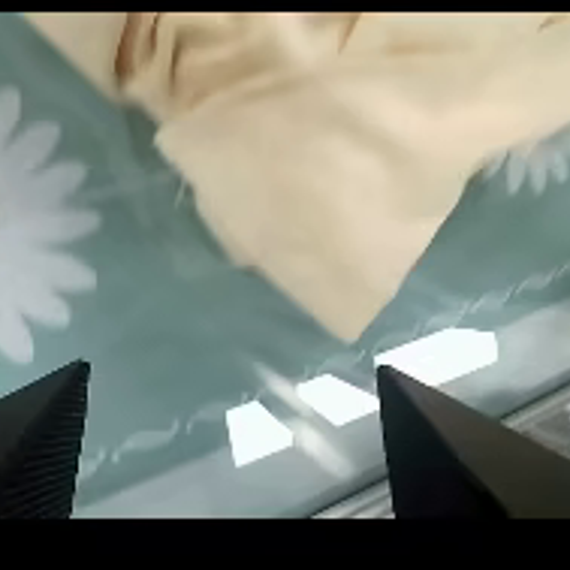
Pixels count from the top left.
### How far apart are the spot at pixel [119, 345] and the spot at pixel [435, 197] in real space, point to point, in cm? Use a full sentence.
The distance of the spot at pixel [119, 345] from the spot at pixel [435, 197] is about 17.7 centimeters.

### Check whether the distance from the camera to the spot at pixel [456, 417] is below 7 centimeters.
no

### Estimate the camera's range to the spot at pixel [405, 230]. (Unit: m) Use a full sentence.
Relative to the camera, the spot at pixel [405, 230] sits at a depth of 0.362 meters.

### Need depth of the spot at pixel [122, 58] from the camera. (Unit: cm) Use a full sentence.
The camera is separated from the spot at pixel [122, 58] by 28.3 centimeters.

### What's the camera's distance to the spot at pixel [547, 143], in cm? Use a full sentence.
From the viewpoint of this photo, the spot at pixel [547, 143] is 42.0 centimeters away.

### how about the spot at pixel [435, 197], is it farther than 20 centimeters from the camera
yes

